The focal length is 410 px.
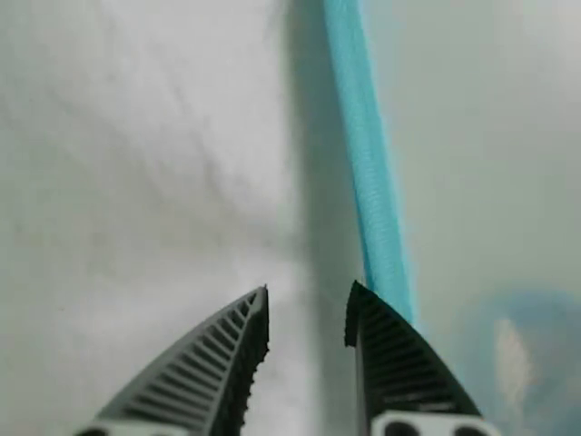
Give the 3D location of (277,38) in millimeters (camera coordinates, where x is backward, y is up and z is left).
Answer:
(-143, 63, 5)

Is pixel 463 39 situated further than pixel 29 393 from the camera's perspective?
No

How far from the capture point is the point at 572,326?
15.4 cm

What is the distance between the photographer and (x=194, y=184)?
0.502 ft

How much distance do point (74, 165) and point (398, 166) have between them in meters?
0.120

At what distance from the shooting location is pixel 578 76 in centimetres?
13.9

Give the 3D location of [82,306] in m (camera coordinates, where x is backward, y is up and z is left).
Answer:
(-0.164, -0.035, 0.083)

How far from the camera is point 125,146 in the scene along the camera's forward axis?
15.2 centimetres

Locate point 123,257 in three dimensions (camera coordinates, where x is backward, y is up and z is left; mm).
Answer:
(-159, -15, 65)

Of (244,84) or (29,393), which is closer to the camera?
(244,84)

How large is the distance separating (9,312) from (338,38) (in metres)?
0.165

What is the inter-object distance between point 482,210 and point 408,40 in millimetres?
65

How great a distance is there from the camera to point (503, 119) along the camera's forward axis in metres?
0.142

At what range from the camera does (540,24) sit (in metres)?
0.137

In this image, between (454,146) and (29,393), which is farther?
(29,393)

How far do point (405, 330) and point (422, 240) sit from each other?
54 millimetres

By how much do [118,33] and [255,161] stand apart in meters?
0.065

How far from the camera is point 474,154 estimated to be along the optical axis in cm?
14.5

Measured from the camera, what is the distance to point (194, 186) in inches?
6.02

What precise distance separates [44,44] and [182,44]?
50 mm

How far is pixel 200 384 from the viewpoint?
0.292ft
